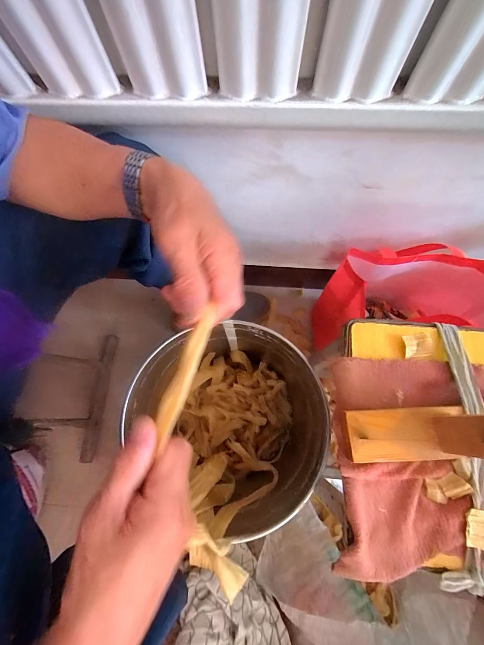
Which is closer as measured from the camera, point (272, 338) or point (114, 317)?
point (272, 338)

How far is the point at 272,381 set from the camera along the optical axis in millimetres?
618

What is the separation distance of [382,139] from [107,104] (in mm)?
331

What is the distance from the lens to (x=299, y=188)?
1.485 feet

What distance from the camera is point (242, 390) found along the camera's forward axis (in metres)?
0.603

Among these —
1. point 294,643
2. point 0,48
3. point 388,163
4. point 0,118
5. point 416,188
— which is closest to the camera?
point 0,118

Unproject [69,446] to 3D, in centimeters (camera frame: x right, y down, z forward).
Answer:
(-43.3, 31.2, 67.8)

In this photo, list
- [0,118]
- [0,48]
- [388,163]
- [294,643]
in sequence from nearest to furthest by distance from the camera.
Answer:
[0,118]
[0,48]
[388,163]
[294,643]

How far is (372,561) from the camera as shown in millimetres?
242

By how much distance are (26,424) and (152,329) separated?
0.427 metres

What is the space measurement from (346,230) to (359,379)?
0.372 m

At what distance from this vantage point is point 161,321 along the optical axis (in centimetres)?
79.1

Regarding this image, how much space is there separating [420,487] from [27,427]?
0.495 meters

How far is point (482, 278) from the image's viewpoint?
1.678 feet

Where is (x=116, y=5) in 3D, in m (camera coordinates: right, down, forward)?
(-0.108, -0.272, 0.232)

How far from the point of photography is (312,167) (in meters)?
0.403

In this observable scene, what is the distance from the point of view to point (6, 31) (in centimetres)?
25.7

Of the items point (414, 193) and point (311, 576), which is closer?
point (414, 193)

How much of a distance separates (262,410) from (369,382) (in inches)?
13.84

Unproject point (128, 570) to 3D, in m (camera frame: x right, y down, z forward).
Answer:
(-0.064, 0.140, 0.152)

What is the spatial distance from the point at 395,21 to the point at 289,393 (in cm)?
60.0

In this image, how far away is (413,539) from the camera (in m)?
0.243
